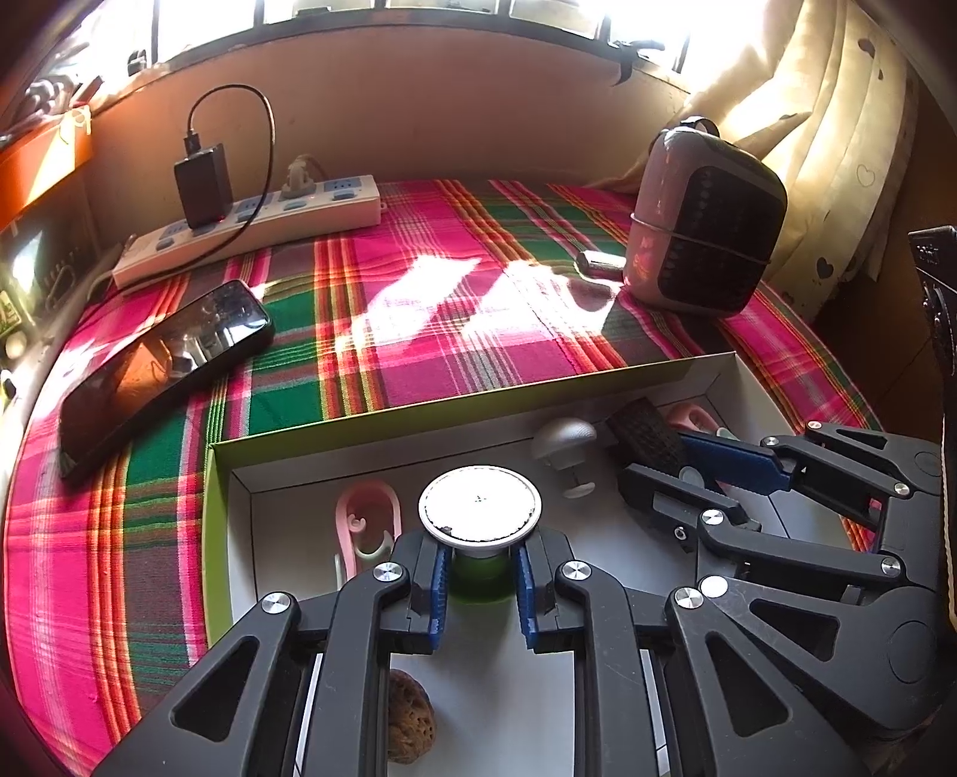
For the round white lid, the width is 3.3 cm.
The round white lid lies at roughly 9.7 cm from the camera.
